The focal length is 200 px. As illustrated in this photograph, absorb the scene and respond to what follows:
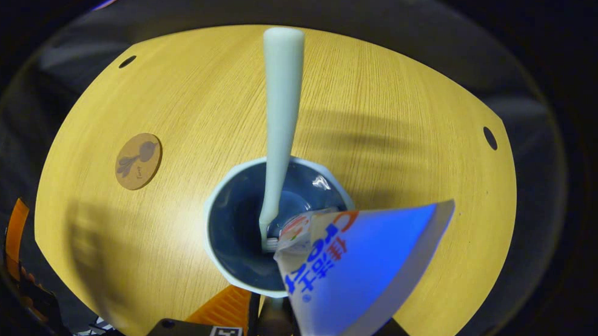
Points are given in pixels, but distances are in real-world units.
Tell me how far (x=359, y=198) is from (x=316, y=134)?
0.311ft

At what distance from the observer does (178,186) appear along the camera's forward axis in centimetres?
19.1

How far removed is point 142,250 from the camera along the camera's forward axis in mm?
159

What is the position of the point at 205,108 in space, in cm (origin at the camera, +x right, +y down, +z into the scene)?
(-12.0, -9.5, 22.8)

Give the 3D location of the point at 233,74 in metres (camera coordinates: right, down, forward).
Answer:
(-0.091, -0.163, 0.251)

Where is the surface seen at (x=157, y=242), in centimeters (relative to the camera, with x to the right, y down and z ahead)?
(-16.2, 9.4, 16.6)

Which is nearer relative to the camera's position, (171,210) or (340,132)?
(171,210)

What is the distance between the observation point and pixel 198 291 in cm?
15.3

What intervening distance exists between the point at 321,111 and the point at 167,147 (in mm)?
202

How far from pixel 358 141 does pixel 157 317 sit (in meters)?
0.375

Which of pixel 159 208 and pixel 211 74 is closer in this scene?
pixel 159 208

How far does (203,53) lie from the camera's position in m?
0.271

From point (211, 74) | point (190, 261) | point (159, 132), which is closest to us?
point (190, 261)

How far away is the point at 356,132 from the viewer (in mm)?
231

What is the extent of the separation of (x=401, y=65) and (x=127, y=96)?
1.724 ft

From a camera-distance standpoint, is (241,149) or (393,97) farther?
(393,97)

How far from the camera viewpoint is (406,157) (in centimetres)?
22.5

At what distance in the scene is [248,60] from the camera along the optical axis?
0.265 metres

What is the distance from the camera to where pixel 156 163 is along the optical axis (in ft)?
0.635

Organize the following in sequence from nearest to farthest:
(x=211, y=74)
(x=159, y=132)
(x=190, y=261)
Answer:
(x=190, y=261)
(x=159, y=132)
(x=211, y=74)

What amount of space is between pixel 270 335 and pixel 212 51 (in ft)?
1.417

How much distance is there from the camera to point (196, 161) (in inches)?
7.96

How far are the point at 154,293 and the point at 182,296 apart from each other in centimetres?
4.6
